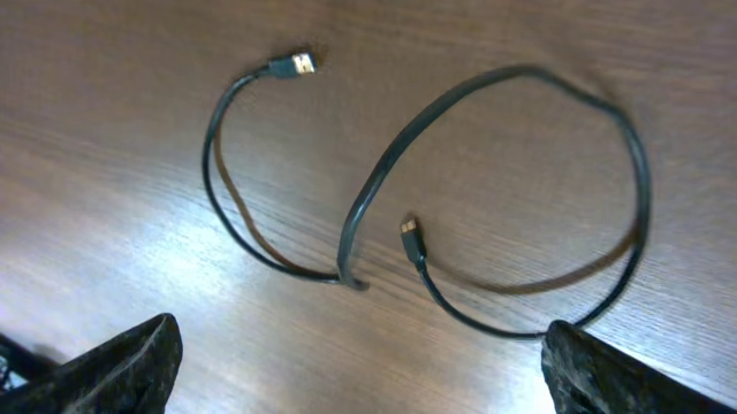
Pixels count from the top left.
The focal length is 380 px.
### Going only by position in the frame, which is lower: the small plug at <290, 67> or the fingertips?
the fingertips

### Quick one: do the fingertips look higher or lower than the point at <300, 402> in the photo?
higher

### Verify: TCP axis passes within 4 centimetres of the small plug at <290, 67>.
no

